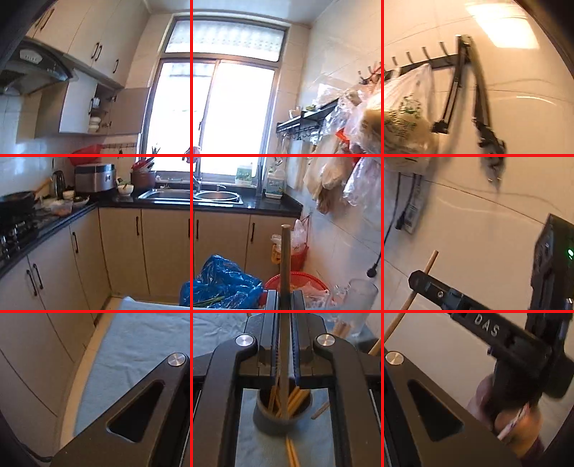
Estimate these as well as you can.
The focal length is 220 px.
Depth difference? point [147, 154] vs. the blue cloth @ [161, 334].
Approximately 3.8 ft
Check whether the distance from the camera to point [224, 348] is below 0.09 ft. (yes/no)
No
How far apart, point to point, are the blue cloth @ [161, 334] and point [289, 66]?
Approximately 7.0 ft
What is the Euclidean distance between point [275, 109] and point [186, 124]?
Approximately 2.6 ft
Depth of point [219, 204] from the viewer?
Approximately 4.5 ft
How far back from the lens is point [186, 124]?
Approximately 5.3 ft
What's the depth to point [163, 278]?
Approximately 4.5 ft
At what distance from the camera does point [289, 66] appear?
Approximately 5.1 ft
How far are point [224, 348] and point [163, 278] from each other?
Approximately 5.2 ft
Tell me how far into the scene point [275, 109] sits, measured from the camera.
Approximately 5.5 ft
